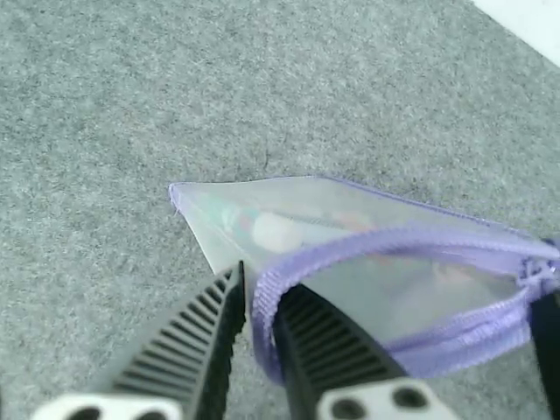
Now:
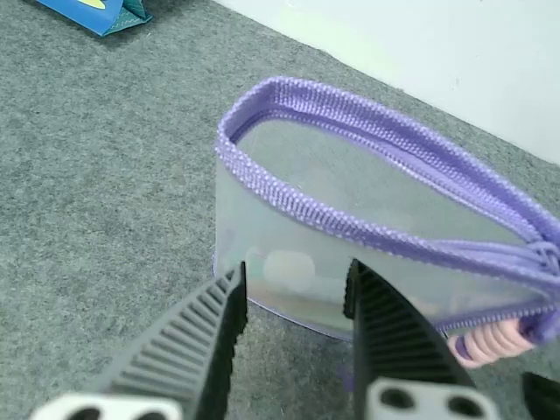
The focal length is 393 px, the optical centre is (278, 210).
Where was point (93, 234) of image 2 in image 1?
[105, 166]
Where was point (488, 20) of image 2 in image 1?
out of view
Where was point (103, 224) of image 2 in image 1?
[115, 156]
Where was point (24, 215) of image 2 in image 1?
[35, 141]
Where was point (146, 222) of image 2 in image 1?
[159, 158]
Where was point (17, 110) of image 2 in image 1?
[19, 7]
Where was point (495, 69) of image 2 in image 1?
out of view
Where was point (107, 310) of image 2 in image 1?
[119, 248]
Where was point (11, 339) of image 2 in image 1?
[31, 269]
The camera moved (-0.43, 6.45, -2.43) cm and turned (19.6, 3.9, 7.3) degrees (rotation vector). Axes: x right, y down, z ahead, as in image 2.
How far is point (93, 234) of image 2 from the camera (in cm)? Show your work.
In image 1: (105, 166)
Lens distortion: small
Without the rotation = (105, 166) rotated by (-19.6, -3.9, -7.3) degrees = (70, 329)
Parallax in y = 329 - 234 = 95 px
Pixels from centre = 329 - 210 = 119 px
Depth = (focal length × move down - pixels from centre × move ahead) / parallax = (393 × 6.45 - 119 × (-2.43)) / 95 = (2534.85 - (-289.17)) / 95 = 2824.02 / 95 = 29.7 cm
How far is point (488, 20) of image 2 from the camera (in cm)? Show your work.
In image 1: out of view, so can't triangulate
Depth by eye ≈ 40.6 cm
